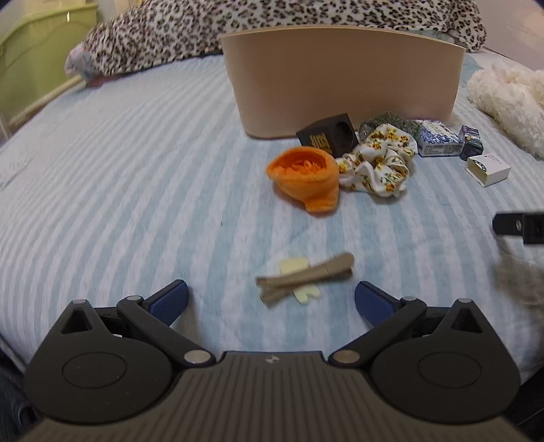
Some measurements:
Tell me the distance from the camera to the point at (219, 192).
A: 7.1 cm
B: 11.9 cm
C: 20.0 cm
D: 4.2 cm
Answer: C
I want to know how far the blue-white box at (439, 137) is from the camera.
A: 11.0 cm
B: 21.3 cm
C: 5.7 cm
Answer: B
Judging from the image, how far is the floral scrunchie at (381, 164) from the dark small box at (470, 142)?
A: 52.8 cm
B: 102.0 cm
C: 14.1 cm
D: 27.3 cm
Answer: C
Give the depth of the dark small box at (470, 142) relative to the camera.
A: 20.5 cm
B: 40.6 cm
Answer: A
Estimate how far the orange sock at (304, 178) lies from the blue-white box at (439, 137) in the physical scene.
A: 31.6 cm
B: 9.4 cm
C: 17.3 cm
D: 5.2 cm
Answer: C
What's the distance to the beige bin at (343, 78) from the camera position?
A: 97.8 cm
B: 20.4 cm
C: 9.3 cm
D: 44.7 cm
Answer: B
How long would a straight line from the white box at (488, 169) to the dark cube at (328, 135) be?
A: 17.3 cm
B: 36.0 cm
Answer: A
